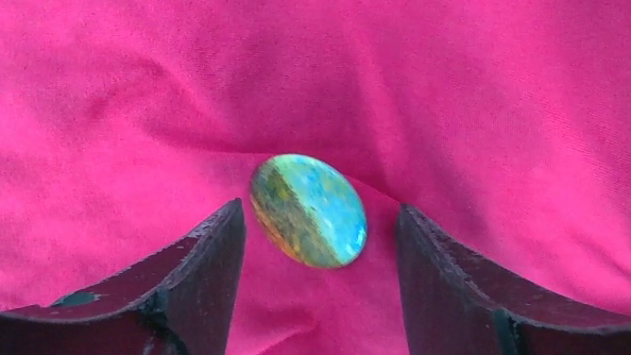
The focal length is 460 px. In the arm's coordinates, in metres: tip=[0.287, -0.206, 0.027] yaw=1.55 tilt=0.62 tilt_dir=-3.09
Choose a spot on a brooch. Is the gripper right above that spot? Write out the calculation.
Brooch: pixel (307, 210)
Where the gripper would land: (319, 213)
Gap right in the image ≈ -0.003 m
Gap up in the image ≈ 0.004 m
Image right, in the arm's axes = (cos(yaw), sin(yaw)) = (cos(1.55), sin(1.55)) = (0.021, 1.000)
Image up, in the arm's axes = (-sin(yaw), cos(yaw)) = (-1.000, 0.021)
Move = gap right × image right + gap up × image up = -0.003 × (0.021, 1.000) + 0.004 × (-1.000, 0.021) = (-0.004, -0.003) m
Target = tip + move = (0.287, -0.206) + (-0.004, -0.003) = (0.283, -0.209) m
Length of the move = √((-0.004)² + (-0.003)²) = 0.005 m
Lined up (within 0.02 m)? 0.005 < 0.02, so yes
